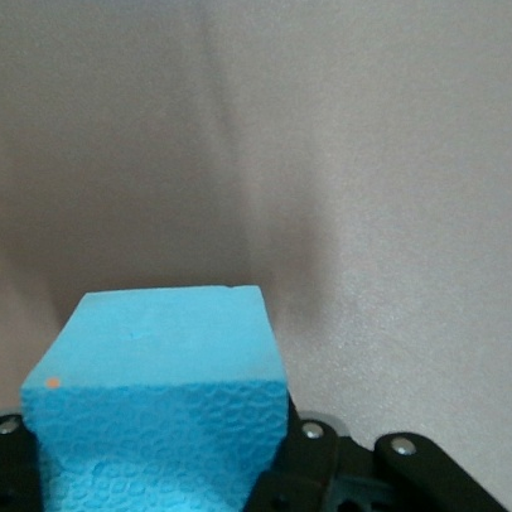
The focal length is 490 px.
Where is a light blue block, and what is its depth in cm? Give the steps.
Location: (154, 401)
Edges: (22, 399), (286, 399)
Span in the image = 286 − 22 = 264 px
Physical span ≈ 5.7 cm
Depth = focal length × physical span / span in the image = 490 × 5.7 / 264 = 10.6 cm
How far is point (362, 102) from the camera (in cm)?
15.5
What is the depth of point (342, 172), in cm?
16.0
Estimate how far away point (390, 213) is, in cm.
16.1
